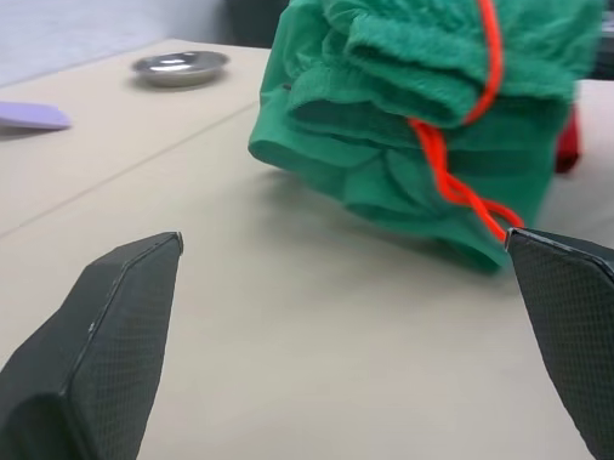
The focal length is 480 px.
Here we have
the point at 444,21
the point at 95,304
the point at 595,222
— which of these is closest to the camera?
the point at 95,304

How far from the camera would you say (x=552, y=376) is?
0.286 feet

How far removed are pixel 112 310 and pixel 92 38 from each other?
0.813 metres

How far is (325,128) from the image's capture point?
10.72 inches

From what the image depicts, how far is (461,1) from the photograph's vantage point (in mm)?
226

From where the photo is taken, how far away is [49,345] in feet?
0.198

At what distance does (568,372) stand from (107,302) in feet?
0.244

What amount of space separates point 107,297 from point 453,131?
220 millimetres

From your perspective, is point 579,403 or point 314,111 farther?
point 314,111

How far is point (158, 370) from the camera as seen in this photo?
85 millimetres

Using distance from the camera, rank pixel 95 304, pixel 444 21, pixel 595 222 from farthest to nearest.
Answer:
pixel 595 222
pixel 444 21
pixel 95 304

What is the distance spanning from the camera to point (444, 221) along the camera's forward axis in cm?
27.6

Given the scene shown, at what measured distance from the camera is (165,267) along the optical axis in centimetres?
9.0

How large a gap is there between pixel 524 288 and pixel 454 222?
0.599 feet

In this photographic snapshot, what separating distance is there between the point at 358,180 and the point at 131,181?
218mm

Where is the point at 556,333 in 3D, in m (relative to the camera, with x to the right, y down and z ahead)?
(0.044, 0.018, 0.085)

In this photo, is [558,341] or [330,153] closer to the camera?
[558,341]

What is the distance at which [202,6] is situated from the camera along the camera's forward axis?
87.4 centimetres

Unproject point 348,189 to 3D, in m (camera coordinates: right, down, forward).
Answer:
(0.025, -0.025, 0.290)

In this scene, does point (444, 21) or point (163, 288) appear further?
point (444, 21)

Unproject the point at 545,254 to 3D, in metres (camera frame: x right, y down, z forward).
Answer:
(0.043, 0.004, 0.088)

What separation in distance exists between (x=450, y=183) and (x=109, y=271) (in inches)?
8.49

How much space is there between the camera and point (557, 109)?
0.242 metres
